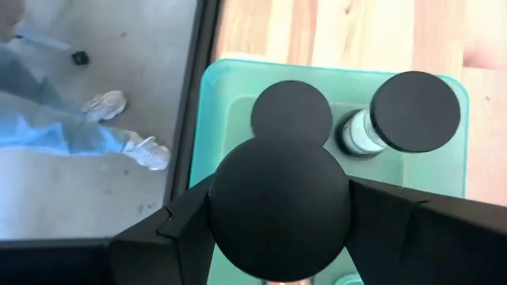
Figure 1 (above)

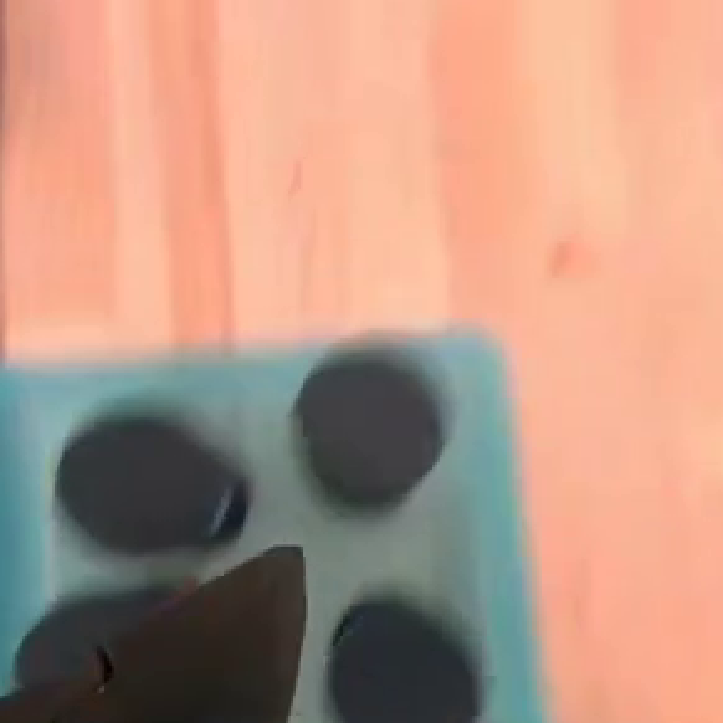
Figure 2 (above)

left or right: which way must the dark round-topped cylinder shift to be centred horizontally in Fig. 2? Right.
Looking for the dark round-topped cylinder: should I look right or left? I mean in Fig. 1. Right.
